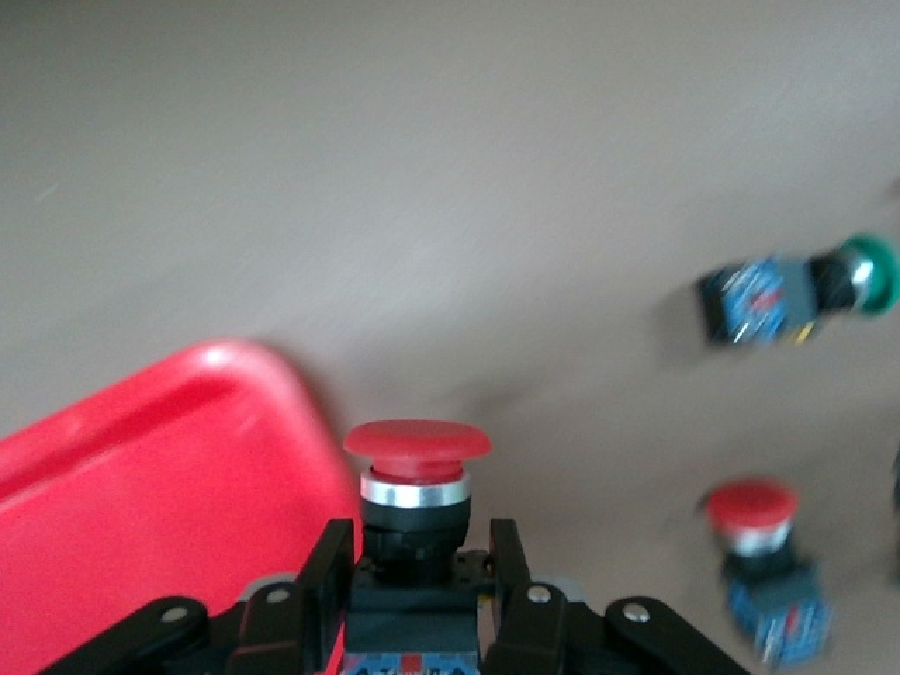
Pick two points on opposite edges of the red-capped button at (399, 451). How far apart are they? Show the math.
Physical span ≈ 3.9 cm
Edge pixels: (346, 451), (488, 451)
Span in pixels = 488 - 346 = 142 px
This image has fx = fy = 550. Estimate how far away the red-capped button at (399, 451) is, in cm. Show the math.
Depth = focal length × physical span / span in pixels = 550 × 3.9 / 142 = 15.1 cm
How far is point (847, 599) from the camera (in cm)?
27.9
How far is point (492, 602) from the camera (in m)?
0.14
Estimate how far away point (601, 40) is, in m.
0.26
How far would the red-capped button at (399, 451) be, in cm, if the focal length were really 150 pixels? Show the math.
Depth = focal length × physical span / span in pixels = 150 × 3.9 / 142 = 4.1 cm
